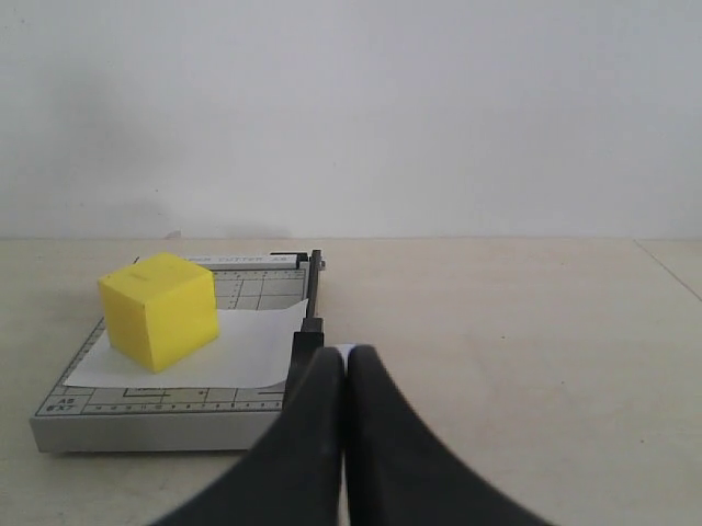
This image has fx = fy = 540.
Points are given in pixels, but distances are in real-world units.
pixel x=275, y=170 to pixel x=567, y=489 dist: 46.0 cm
line length pixel x=608, y=393 to pixel x=363, y=473: 42.7 cm
real distance pixel x=324, y=112 to pixel x=335, y=106: 1.5 cm
greater camera distance (pixel x=567, y=489, pixel x=275, y=170): pixel x=275, y=170
